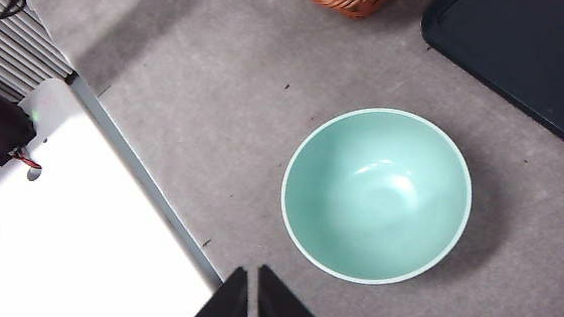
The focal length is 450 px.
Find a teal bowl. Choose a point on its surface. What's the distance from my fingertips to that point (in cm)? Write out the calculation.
Where the fingertips would meet: pixel (253, 281), depth ≈ 12.3 cm
Teal bowl: pixel (377, 193), depth ≈ 34.5 cm
Forward = object depth − fingertip depth = 34.5 − 12.3 = 22.2 cm
Right of the fingertips ≈ 9.6 cm
Down from the fingertips ≈ -1.4 cm
Total distance = √(forward² + right² + down²) = √(22.2² + 9.6² + (-1.4)²) = 24.2 cm
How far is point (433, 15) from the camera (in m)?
0.379
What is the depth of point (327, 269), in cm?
28.2
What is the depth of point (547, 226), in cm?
30.0
